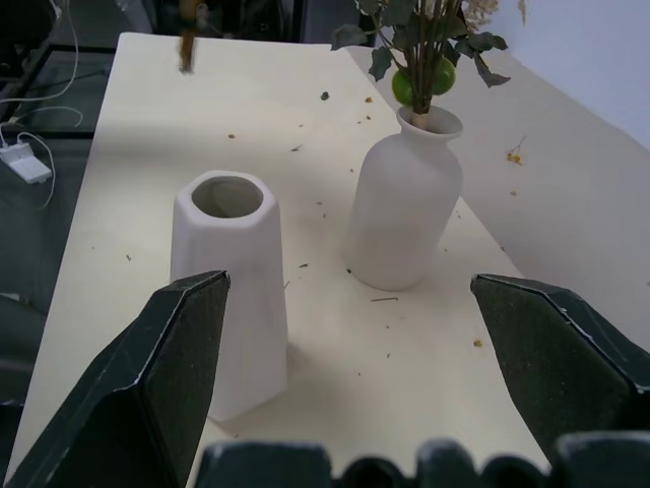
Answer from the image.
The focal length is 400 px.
In camera coordinates, pixel 223,136 has a depth of 475 mm.
The camera sees pixel 455,130 at a depth of 268 mm.
In the depth comparison of pixel 260,312 and pixel 434,381, the closer one is pixel 260,312.
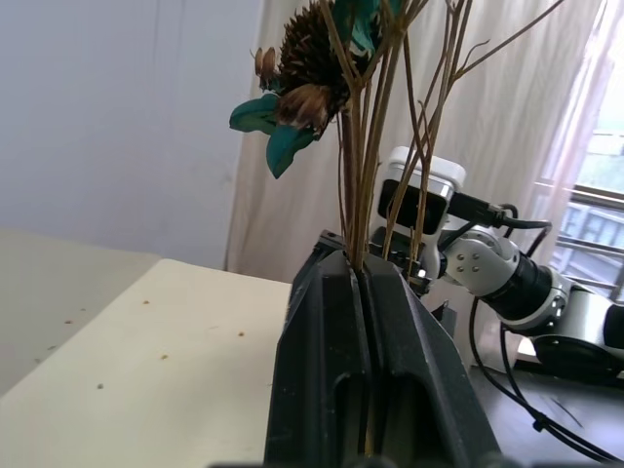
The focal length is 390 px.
In camera coordinates, pixel 346,37 has a depth of 87 mm.
The camera sees pixel 565,300 at a depth of 334 mm.
In the depth comparison of pixel 325,62 and pixel 448,262, the closer one is pixel 325,62.
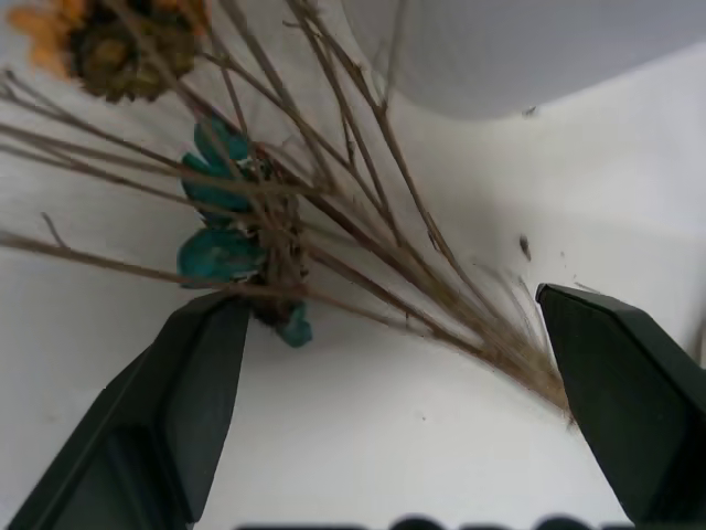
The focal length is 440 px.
In camera coordinates, pixel 184,201 has a depth of 102 mm.
The camera sees pixel 183,357 at a depth of 67 mm.
